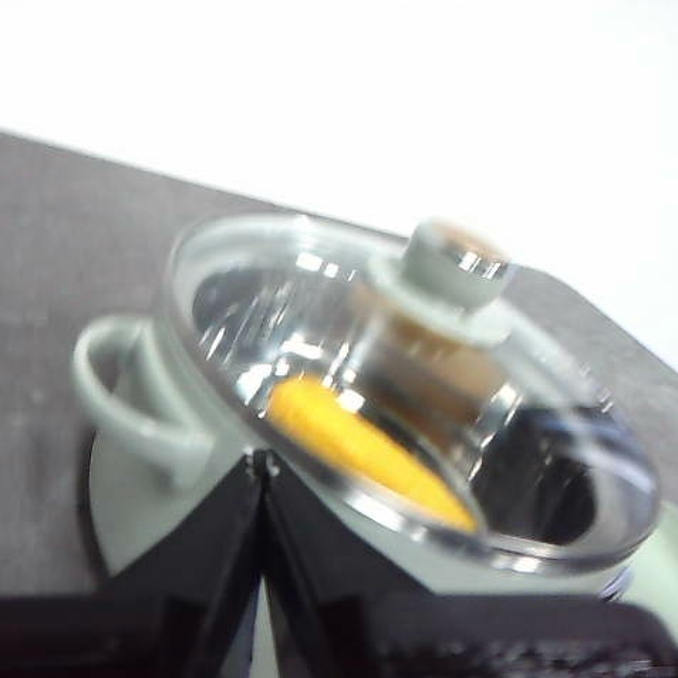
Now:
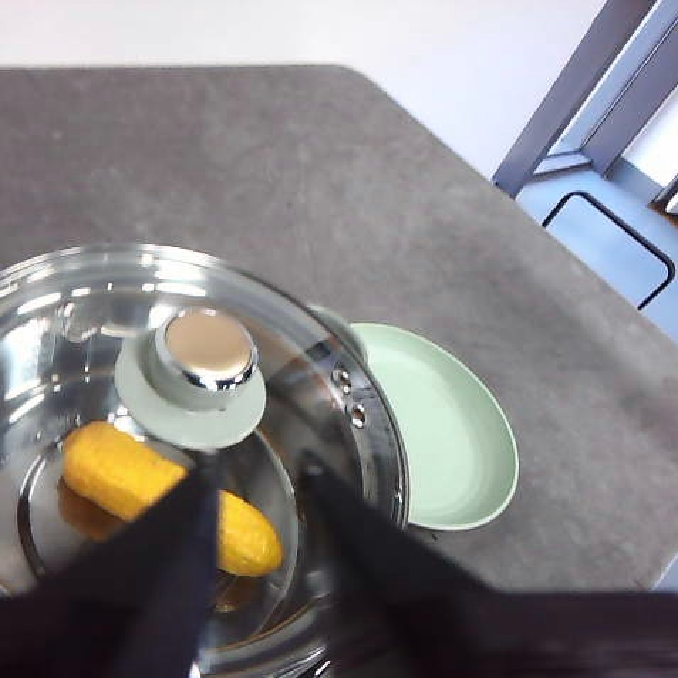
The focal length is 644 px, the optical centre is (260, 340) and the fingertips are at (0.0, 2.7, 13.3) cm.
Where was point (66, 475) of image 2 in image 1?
[272, 404]
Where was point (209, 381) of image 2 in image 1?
[469, 262]
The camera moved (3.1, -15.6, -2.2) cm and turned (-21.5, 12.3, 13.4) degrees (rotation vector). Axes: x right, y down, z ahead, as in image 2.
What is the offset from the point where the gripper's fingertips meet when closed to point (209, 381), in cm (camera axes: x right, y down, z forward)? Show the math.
Match in image 1: (469, 262)
Lens distortion: small
Corrected for the turn = (469, 262) rotated by (21.5, -12.3, -13.4) degrees = (286, -34)
Shift in y = -34 − 381 = -415 px
Pixels from centre = -34 − 340 = -374 px
Depth = (focal length × move down − pixels from centre × move ahead) ÷ shift = (644 × (-15.6) − (-374) × (-2.2)) ÷ (-415) = (-10046.4 − 822.8) ÷ (-415) = -10869.2 ÷ (-415) = 26.2 cm
Right of the camera = (x − centre x) × depth ÷ focal length = (209 − 260) × 26.2 ÷ 644 = -2.1 cm
Down from the camera = (y − centre y) × depth ÷ focal length = (381 − 340) × 26.2 ÷ 644 = 1.7 cm
Offset = (right, down, depth) − fingertips = (-2.1, 1.7, 26.2) − (0.0, 2.7, 13.3) = (-2.1, -1.0, 12.9) cm
Between the fingers? no
